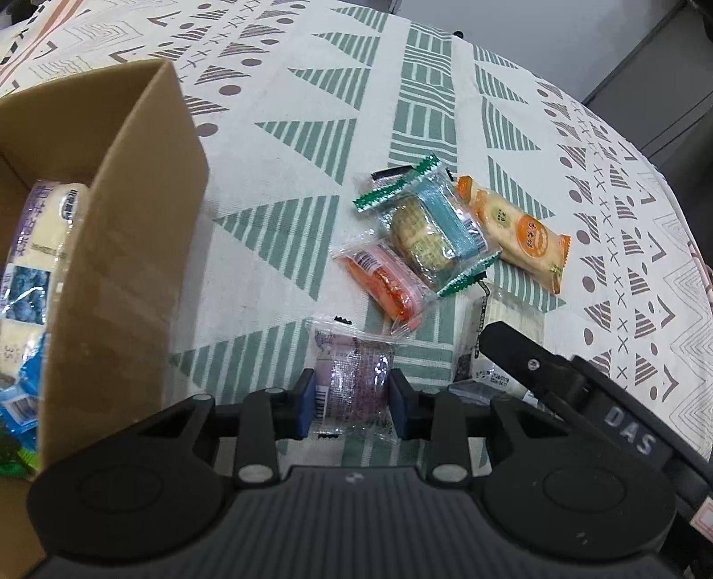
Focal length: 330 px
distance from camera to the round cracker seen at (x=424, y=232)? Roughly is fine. around 0.19m
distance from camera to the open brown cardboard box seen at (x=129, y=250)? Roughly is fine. around 0.09m
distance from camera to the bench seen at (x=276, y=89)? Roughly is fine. around 0.23m
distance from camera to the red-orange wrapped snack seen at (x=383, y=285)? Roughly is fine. around 0.18m
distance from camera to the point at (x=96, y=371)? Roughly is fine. around 0.07m
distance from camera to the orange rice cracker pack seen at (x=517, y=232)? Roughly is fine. around 0.20m
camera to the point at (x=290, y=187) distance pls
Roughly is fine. around 0.20m
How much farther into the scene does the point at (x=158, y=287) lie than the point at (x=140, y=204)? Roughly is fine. around 0.02m
